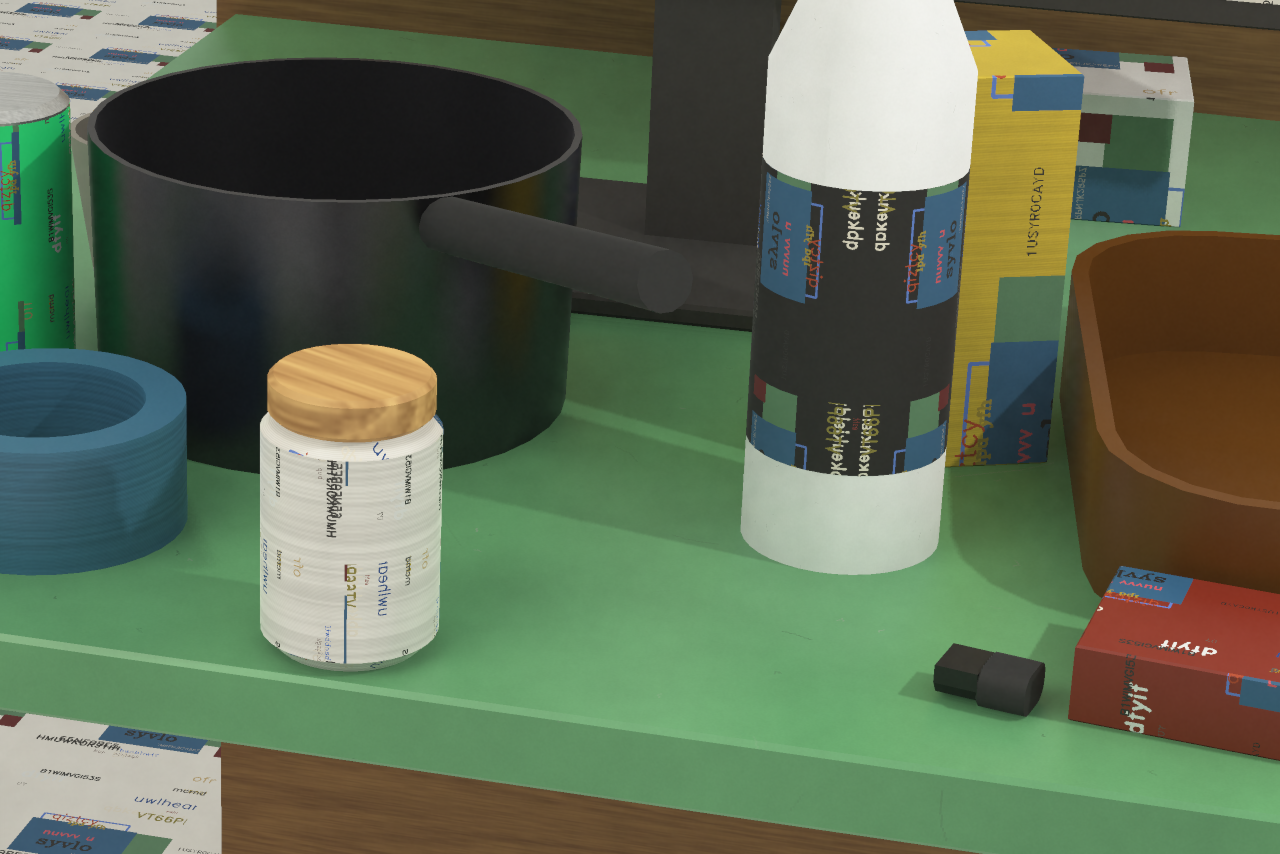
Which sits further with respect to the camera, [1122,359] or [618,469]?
[1122,359]

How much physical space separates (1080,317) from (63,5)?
425.5 cm

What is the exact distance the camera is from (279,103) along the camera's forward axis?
1.42 m

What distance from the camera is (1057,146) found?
4.192ft

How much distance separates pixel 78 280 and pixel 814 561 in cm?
42.9

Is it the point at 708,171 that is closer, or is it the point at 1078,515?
the point at 1078,515

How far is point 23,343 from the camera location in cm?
134.0

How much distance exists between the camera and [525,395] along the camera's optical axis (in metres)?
1.32

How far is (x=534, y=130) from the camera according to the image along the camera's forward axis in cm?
138.8

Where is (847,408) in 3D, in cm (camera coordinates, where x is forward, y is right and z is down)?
(119.6, 7.6, -0.7)

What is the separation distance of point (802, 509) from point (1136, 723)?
0.17 meters

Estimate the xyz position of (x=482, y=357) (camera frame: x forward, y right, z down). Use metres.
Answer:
(1.289, -0.062, -0.027)

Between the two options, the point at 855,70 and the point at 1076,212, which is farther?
the point at 1076,212

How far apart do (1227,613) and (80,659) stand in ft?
1.31

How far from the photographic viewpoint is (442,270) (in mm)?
1262

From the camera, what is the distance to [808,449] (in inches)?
47.49

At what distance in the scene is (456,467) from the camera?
1.30 m
